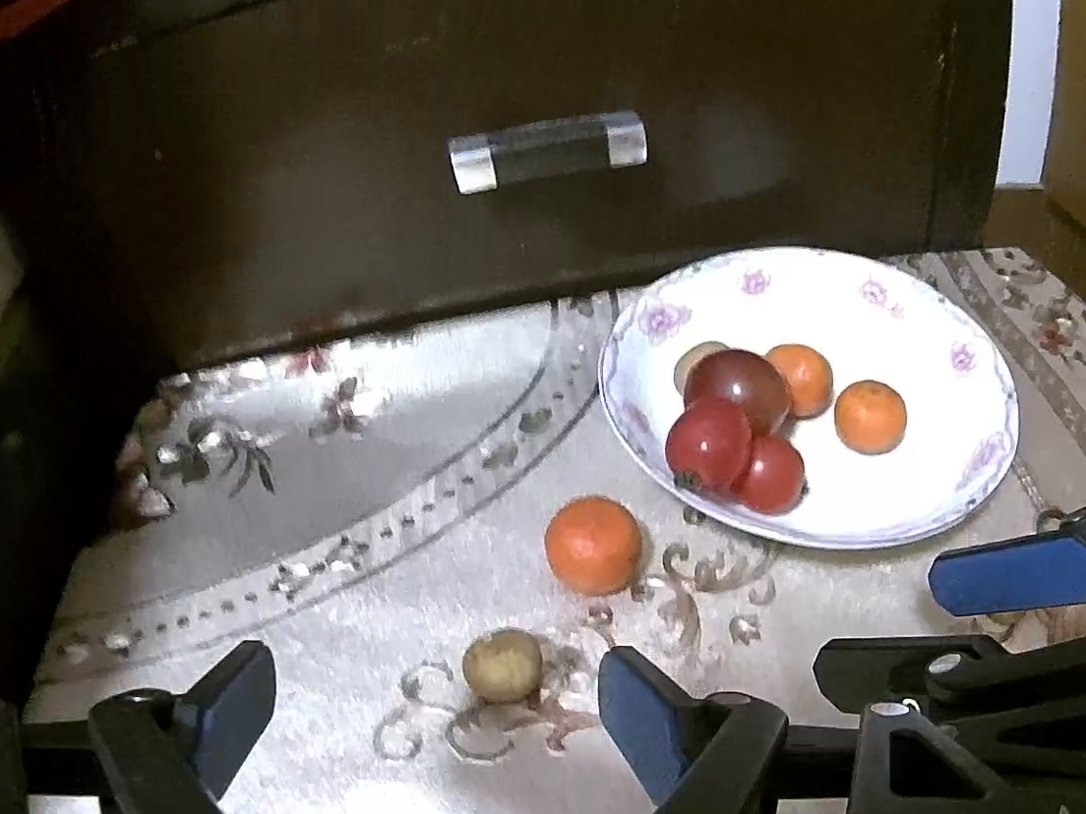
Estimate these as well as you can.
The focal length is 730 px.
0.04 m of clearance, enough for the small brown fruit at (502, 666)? Yes
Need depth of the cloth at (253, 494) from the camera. 0.333 m
